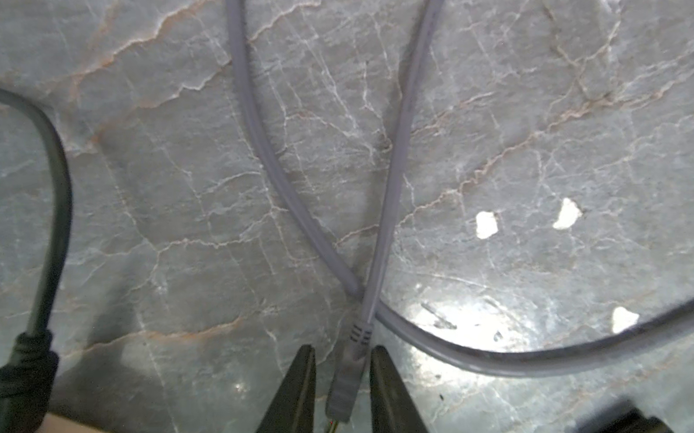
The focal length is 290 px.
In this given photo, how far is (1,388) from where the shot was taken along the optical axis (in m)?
0.076

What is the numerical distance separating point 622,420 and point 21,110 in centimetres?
22.5

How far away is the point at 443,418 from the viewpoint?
10.7cm

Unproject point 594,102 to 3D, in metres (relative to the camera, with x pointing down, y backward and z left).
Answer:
(-0.038, -0.103, -0.086)

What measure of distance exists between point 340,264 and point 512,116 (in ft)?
0.248

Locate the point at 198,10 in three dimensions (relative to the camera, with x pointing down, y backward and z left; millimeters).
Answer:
(-64, -91, 49)

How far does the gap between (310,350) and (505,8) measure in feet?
0.407

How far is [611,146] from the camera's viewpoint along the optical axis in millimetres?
104

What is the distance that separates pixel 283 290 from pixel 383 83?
74 millimetres

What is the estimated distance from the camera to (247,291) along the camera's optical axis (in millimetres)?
99

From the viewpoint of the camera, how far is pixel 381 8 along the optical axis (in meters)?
0.095

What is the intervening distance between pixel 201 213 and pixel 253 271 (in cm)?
2.5

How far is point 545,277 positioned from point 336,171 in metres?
0.080

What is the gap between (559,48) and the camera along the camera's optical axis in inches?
3.96

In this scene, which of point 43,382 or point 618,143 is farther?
point 618,143

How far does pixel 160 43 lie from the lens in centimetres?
9.1

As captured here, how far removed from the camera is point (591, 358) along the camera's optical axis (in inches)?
4.32

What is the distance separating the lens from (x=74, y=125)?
0.091m

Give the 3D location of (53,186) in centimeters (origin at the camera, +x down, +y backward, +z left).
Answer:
(-0.9, -9.2, 9.6)

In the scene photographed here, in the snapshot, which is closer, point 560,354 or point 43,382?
point 43,382
